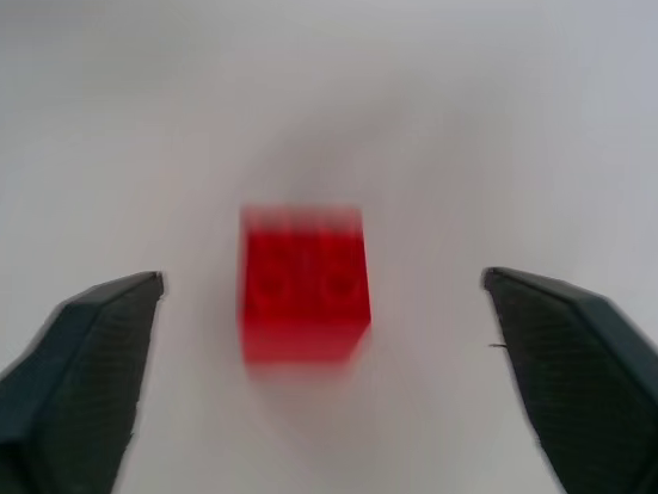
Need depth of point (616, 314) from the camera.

It's roughly 7.5 centimeters from the lens.

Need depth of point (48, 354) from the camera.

It's roughly 6.2 centimeters from the lens.

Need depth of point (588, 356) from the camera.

It's roughly 7.0 centimeters from the lens.

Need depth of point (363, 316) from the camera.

It's roughly 11.8 centimeters from the lens.

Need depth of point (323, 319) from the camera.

It's roughly 11.7 centimeters from the lens.

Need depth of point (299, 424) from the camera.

It's roughly 14.0 centimeters from the lens.

